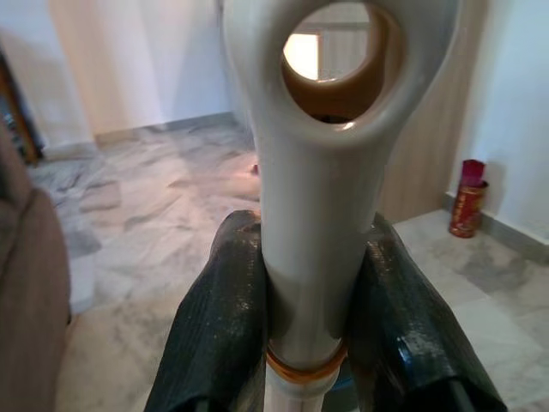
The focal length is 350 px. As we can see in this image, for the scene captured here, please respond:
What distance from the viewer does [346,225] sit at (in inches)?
2.37

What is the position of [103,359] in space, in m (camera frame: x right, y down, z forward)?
(-0.479, 0.421, 0.955)

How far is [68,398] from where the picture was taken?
86.6cm

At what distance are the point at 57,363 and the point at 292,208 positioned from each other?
1007 mm

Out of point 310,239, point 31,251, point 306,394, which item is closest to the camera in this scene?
point 310,239

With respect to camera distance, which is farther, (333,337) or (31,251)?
(31,251)

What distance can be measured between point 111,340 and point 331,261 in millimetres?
1131

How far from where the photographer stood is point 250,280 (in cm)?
6.5

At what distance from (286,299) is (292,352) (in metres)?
0.018

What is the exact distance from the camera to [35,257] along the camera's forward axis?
2.736 feet

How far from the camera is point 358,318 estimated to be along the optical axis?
0.217ft

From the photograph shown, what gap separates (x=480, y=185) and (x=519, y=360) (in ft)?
1.989

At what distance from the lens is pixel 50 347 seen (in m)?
0.804

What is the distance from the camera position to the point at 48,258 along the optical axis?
878 mm

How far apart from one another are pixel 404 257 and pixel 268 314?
0.101ft

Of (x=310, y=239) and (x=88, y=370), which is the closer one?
(x=310, y=239)

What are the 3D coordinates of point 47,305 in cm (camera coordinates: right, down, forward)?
(-55.0, 24.0, 83.1)

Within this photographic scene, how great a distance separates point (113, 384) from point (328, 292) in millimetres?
1028

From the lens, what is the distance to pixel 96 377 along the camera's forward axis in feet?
2.988

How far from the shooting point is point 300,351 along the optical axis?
0.266ft

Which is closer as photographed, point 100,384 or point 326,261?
point 326,261

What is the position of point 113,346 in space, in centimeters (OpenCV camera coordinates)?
(-46.7, 40.0, 98.9)

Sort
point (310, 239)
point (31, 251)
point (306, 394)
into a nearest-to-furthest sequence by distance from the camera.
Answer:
point (310, 239)
point (306, 394)
point (31, 251)
